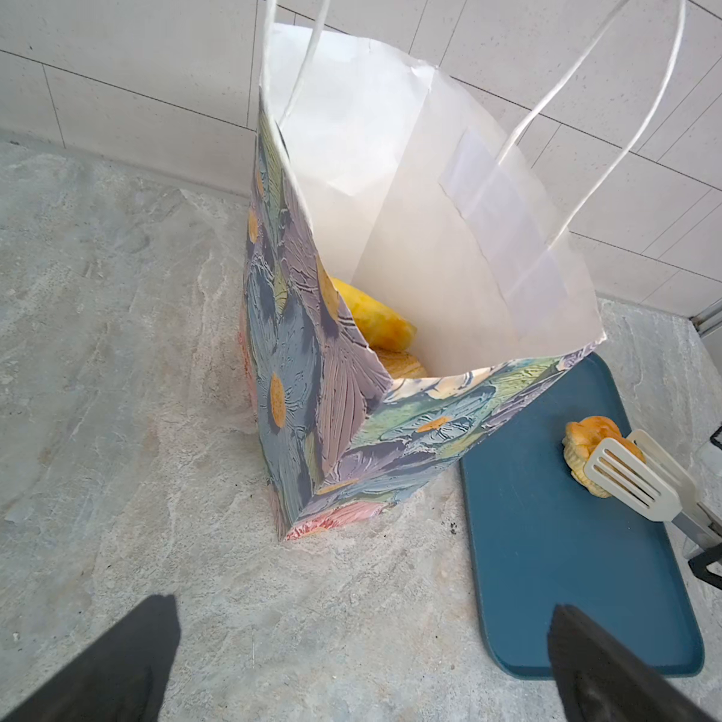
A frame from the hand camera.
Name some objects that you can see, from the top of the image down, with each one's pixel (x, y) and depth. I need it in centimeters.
floral paper gift bag: [375, 170], 32.2 cm
yellow food item: [381, 327], 33.8 cm
yellow food item: [581, 438], 48.5 cm
blue tray: [540, 541], 44.1 cm

